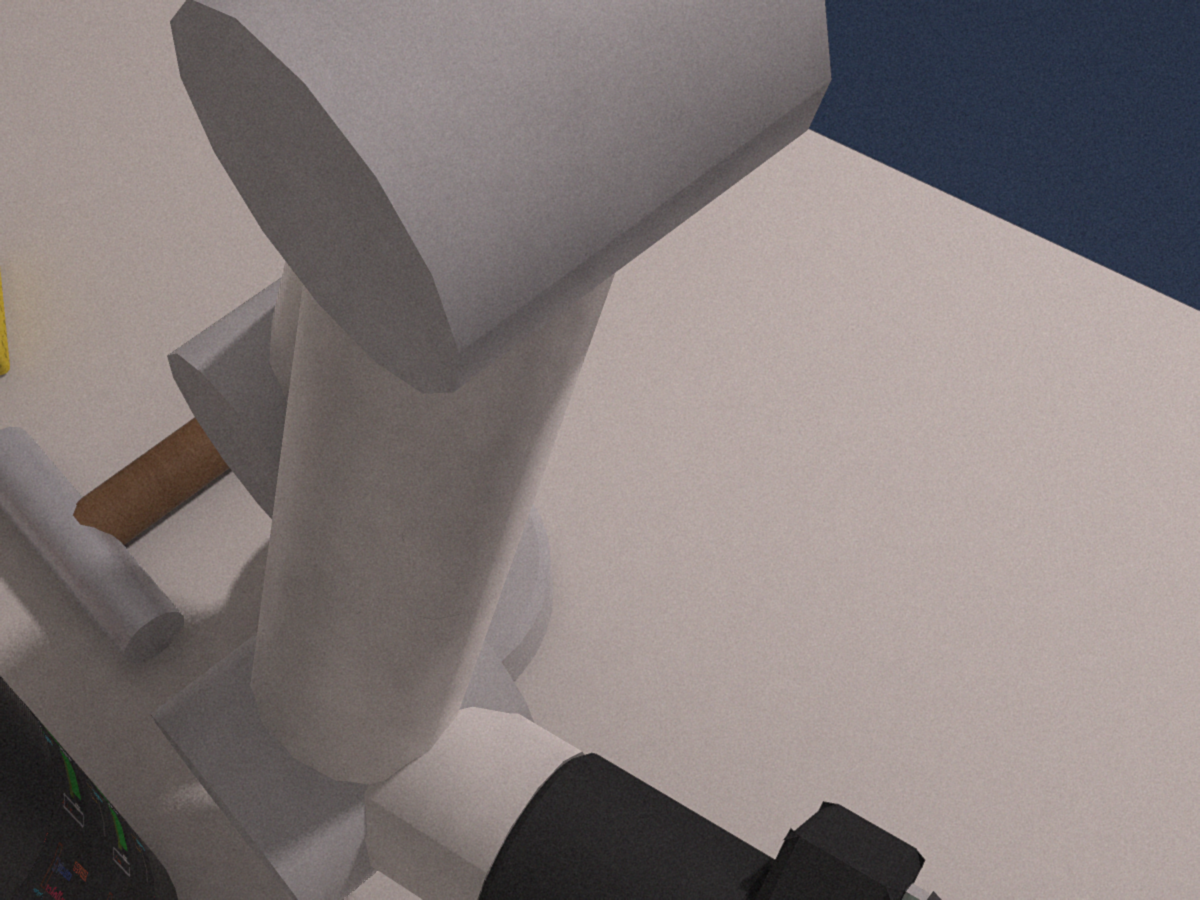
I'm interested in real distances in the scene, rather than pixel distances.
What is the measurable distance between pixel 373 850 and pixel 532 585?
159 millimetres

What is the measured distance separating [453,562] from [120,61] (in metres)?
0.507

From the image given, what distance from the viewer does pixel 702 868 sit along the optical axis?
471mm

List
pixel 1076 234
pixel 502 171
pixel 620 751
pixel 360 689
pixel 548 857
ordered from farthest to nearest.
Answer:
pixel 1076 234, pixel 620 751, pixel 548 857, pixel 360 689, pixel 502 171

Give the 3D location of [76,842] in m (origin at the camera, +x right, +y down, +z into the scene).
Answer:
(-0.151, 0.114, 0.495)

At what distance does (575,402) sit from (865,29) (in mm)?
1290

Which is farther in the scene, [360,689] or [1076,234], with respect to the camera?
[1076,234]

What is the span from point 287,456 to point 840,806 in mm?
200

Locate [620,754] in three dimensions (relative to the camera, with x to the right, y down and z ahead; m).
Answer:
(0.008, 0.114, 0.642)

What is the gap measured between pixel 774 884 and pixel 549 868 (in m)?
0.062

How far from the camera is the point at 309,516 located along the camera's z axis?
39.4 cm

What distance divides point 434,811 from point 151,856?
160 mm

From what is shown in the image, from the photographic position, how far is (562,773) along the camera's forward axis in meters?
0.489

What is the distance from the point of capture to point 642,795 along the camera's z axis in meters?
0.491

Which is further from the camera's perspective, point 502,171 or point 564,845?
point 564,845

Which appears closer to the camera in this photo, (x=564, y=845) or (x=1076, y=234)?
(x=564, y=845)

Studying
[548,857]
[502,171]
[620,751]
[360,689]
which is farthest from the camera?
[620,751]

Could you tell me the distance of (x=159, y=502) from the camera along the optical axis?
2.219 ft

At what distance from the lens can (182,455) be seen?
679 mm

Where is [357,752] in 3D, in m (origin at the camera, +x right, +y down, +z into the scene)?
(-0.067, 0.084, 0.474)

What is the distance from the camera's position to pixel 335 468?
0.372 meters

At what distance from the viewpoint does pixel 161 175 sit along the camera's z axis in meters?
0.779

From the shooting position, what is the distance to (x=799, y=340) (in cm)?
73.1
